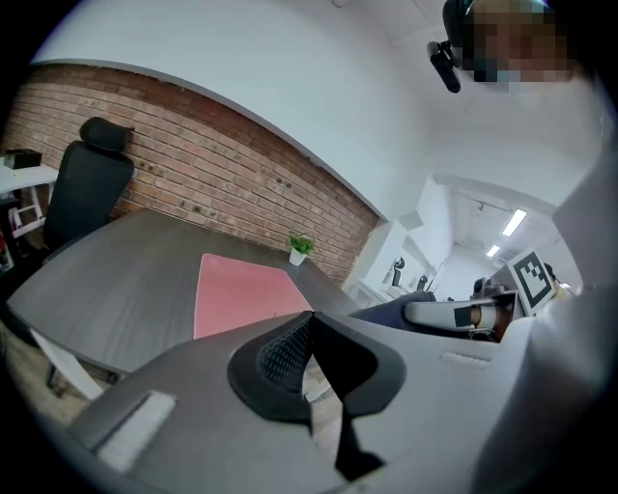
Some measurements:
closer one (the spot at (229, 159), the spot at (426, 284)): The spot at (229, 159)
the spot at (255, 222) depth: 90.8 centimetres
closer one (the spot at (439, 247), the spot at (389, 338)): The spot at (389, 338)
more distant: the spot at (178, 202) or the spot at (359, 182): The spot at (359, 182)
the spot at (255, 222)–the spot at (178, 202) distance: 48.1 centimetres
